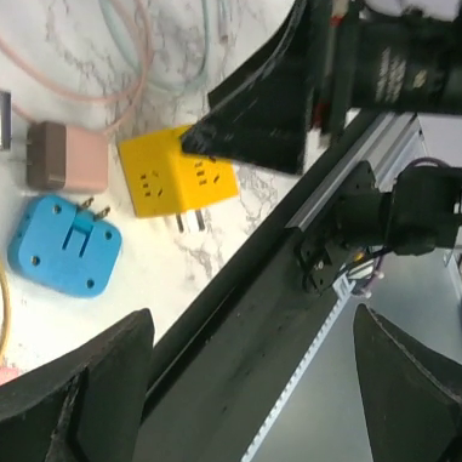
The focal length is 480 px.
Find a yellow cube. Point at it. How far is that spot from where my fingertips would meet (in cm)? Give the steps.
Where the fingertips would meet: at (251, 317), depth ≈ 14.9 cm
Yellow cube: at (175, 183), depth ≈ 32.7 cm
Forward = object depth − fingertip depth = 32.7 − 14.9 = 17.8 cm
Right of the fingertips ≈ -5.4 cm
Down from the fingertips ≈ -6.9 cm
Total distance = √(forward² + right² + down²) = √(17.8² + (-5.4)² + (-6.9)²) = 19.8 cm
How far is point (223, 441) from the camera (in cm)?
42.5
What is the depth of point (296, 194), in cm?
53.0
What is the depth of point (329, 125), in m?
0.286
